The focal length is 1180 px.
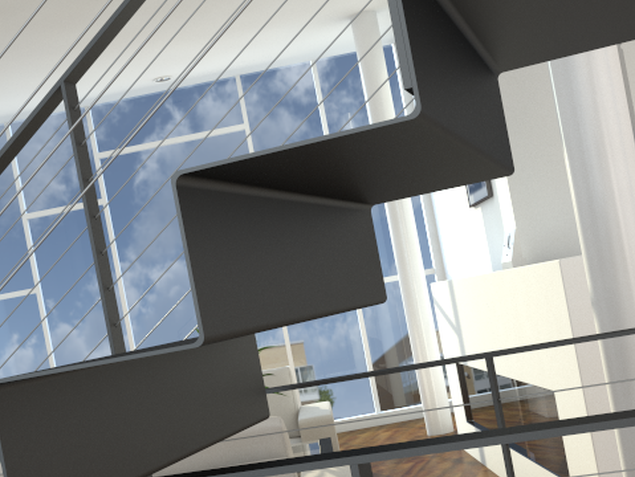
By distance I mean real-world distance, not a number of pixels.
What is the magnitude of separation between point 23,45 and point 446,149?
16.1 ft

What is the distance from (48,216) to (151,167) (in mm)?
759

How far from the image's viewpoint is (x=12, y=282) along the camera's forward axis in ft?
25.1

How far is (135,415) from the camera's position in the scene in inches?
59.9

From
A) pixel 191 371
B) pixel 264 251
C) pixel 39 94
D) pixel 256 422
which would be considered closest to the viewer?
pixel 264 251

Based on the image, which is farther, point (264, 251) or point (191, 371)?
point (191, 371)

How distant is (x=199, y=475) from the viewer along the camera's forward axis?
1.08 m

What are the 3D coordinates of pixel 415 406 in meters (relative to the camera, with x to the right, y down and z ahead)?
(0.63, 1.09, 7.67)

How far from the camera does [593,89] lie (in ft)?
8.51

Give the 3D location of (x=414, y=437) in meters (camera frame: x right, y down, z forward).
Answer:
(0.55, 1.13, 6.67)

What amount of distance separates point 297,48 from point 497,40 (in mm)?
5708

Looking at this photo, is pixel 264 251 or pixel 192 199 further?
pixel 264 251

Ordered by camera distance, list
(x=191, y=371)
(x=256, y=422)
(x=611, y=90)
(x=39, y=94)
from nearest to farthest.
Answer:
1. (x=191, y=371)
2. (x=256, y=422)
3. (x=611, y=90)
4. (x=39, y=94)

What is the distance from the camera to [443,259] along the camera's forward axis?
7.63 meters

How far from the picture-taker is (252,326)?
128 cm

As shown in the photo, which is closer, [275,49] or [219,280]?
[219,280]

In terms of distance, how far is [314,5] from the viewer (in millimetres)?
6391

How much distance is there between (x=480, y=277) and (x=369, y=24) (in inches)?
102

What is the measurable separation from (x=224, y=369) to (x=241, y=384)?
78 mm

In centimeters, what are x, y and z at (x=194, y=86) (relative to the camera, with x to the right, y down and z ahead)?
(-81, -99, 777)

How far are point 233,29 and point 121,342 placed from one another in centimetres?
460

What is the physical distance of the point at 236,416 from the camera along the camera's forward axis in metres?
1.90

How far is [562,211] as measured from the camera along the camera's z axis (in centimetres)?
523
